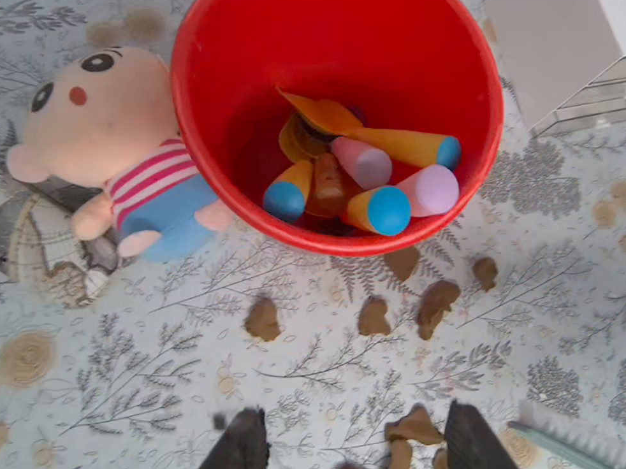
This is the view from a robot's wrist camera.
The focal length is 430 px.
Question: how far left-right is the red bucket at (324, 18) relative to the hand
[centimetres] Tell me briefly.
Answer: That's 2.0 cm left.

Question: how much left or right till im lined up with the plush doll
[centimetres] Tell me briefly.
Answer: Roughly 18.0 cm left for the plush doll.

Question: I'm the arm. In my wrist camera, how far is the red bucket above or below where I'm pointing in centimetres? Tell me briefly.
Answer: 4.2 cm up in the wrist view.

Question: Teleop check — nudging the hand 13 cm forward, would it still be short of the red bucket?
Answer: yes

